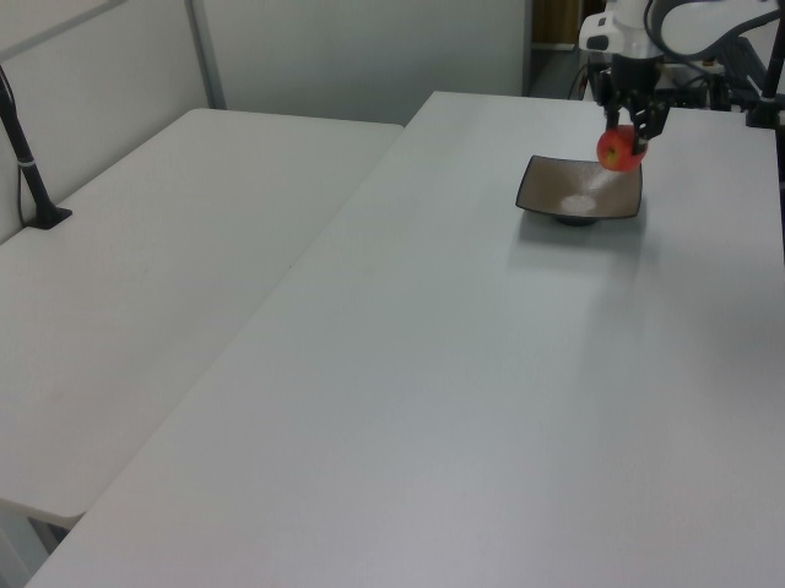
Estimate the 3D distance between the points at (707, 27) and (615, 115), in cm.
32.5
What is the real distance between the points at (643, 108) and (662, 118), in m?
0.034
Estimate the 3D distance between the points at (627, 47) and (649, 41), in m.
0.031
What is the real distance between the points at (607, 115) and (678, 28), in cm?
30.8
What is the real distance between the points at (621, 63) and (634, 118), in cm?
9.7
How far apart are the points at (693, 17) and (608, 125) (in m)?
0.337
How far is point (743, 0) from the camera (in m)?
0.888
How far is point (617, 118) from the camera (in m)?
1.248
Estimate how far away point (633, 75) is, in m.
1.114
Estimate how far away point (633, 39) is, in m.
1.067
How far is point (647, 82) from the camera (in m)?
1.121
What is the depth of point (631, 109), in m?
1.169
